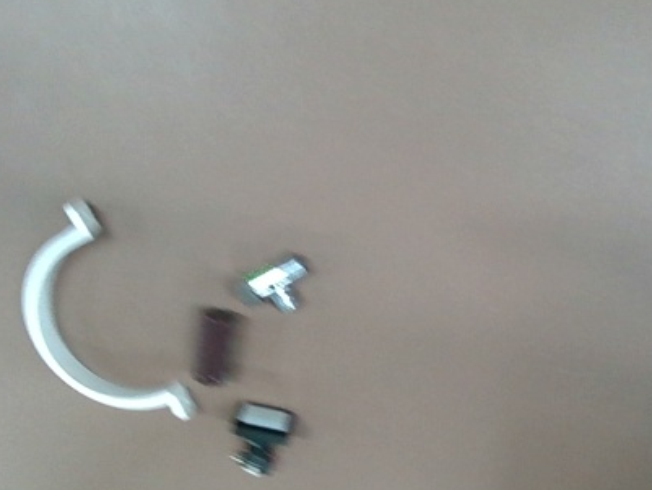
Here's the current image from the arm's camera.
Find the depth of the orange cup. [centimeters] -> No orange cup in view
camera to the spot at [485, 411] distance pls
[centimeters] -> 54.8 cm
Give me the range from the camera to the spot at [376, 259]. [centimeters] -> 52.8 cm
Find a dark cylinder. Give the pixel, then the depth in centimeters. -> [217, 344], 52.9 cm
